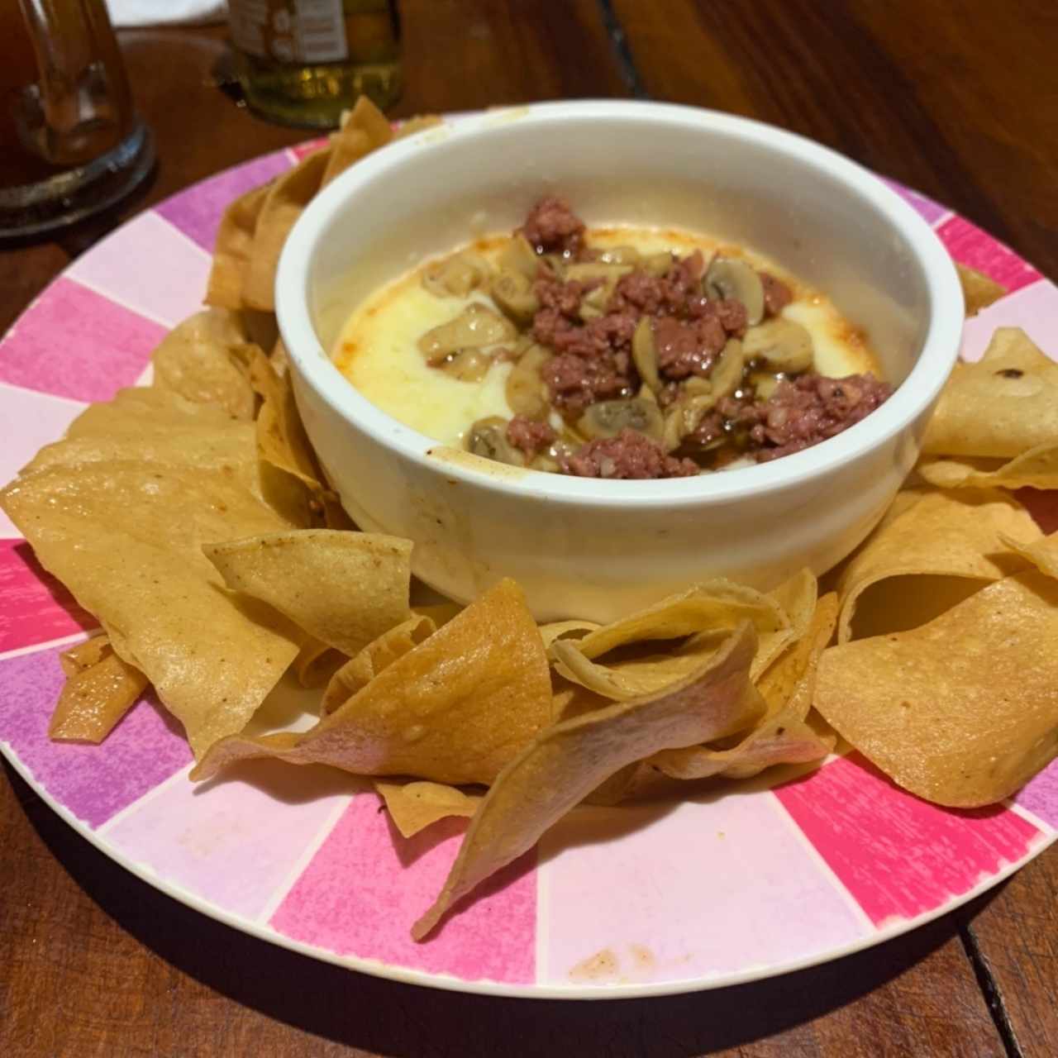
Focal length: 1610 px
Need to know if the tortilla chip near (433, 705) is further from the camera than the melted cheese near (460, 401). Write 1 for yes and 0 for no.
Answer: 0
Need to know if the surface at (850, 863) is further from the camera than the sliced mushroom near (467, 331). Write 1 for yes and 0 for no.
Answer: 0
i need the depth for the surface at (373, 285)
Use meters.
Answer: 0.389
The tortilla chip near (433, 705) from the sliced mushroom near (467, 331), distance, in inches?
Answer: 4.5
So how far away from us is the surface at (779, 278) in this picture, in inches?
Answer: 15.6
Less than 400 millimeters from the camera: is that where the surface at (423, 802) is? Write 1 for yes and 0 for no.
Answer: 1
